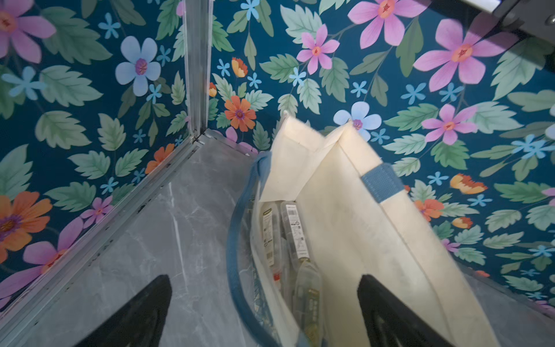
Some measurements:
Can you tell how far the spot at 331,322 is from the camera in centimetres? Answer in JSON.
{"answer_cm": 31.2}
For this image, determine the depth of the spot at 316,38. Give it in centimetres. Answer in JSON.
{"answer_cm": 33.2}
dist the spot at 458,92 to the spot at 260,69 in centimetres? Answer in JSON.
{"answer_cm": 34.2}
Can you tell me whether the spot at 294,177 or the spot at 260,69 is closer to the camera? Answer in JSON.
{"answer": "spot at 294,177"}
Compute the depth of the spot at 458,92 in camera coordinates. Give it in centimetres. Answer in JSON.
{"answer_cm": 30.8}
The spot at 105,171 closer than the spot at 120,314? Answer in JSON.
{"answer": false}
